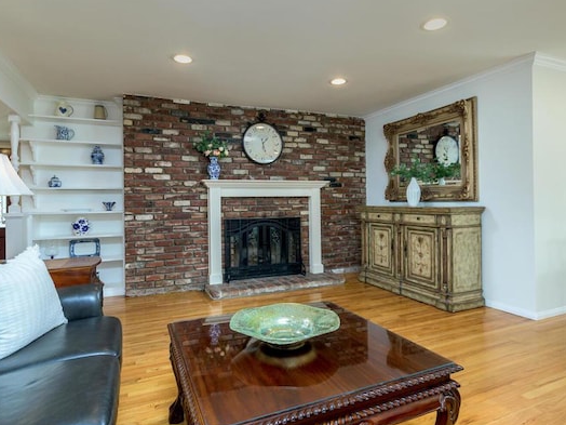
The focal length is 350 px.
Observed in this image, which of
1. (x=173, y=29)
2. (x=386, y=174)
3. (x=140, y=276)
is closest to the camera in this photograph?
(x=173, y=29)

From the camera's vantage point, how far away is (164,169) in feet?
14.2

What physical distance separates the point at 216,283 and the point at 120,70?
2.58 m

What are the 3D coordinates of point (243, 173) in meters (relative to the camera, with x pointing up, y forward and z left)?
(0.53, 4.75, 0.54)

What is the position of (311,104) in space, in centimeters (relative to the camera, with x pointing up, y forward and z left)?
(145, 471, -38)

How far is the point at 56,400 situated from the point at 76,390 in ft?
0.23

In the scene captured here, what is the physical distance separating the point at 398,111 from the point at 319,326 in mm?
3941

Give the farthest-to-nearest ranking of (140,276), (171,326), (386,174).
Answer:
(386,174)
(140,276)
(171,326)

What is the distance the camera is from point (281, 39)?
277 cm

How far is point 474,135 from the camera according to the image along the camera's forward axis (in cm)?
376

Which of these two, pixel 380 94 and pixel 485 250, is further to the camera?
pixel 380 94

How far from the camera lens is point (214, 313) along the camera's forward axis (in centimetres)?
350

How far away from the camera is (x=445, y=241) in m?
3.56

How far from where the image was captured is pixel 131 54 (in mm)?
2986

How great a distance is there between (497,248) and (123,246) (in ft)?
13.7

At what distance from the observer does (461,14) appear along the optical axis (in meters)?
2.46

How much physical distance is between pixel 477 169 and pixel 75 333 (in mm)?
3850

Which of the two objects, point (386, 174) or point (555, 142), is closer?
point (555, 142)

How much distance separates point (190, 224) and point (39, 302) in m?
2.77

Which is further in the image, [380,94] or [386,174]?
[386,174]

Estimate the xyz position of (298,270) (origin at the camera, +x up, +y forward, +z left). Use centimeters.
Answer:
(-82, 492, -22)

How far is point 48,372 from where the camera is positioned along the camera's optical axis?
1.33 metres

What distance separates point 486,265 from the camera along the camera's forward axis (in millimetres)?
3664
